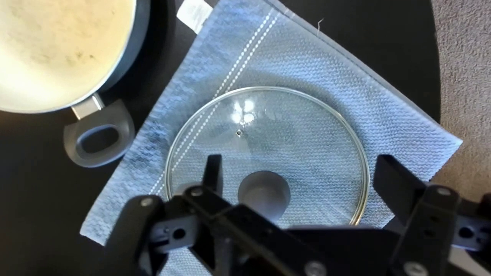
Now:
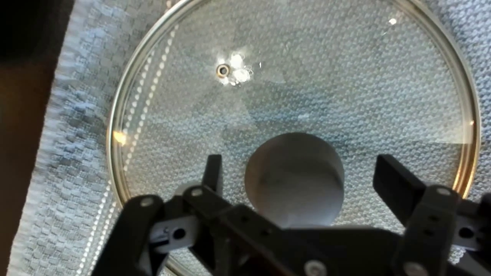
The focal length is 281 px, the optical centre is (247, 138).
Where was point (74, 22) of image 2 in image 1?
[167, 90]
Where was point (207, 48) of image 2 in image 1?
[232, 117]
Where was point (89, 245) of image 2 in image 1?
hidden
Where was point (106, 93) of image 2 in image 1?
[174, 128]
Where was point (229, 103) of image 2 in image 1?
[238, 147]
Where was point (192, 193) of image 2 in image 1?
on the gripper
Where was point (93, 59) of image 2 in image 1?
[171, 110]
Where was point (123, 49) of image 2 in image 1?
[188, 108]
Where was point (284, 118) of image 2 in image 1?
[266, 160]
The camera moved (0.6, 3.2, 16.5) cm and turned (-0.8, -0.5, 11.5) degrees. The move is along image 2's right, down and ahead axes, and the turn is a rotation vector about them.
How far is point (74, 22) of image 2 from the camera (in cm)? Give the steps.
Match in image 1: (167, 90)
Lens distortion: small
Without the rotation = (167, 90) rotated by (0.8, 0.5, -11.5) degrees = (161, 103)
Shift in x = 161 - 74 = 87 px
Pixels from centre = 161 - 247 = -86 px
Depth = (focal length × move right - pixels from centre × move ahead) / shift = (281 × 0.6 - (-86) × 16.5) / 87 = (168.6 - (-1419)) / 87 = 1587.6 / 87 = 18.2 cm
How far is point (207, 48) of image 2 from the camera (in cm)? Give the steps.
Match in image 1: (232, 117)
Lens distortion: small
Without the rotation = (232, 117) rotated by (0.8, 0.5, -11.5) degrees = (230, 116)
Shift in y = 116 - 48 = 68 px
Pixels from centre = 116 - 138 = -22 px
Depth = (focal length × move down - pixels from centre × move ahead) / shift = (281 × 3.2 - (-22) × 16.5) / 68 = (899.2 - (-363)) / 68 = 1262.2 / 68 = 18.6 cm
